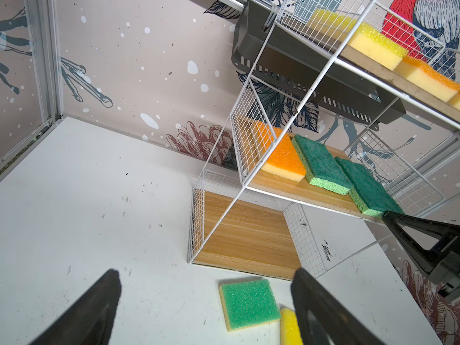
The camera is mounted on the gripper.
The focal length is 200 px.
If you nudge a selection box from the yellow sponge at (289, 325) to the hidden dark green sponge at (370, 197) on this image using arrow keys, do you press left or right?
Right
To line the hidden dark green sponge at (370, 197) up vertically with the yellow sponge at (289, 325) in the picture, must the hidden dark green sponge at (370, 197) slide to the right?
No
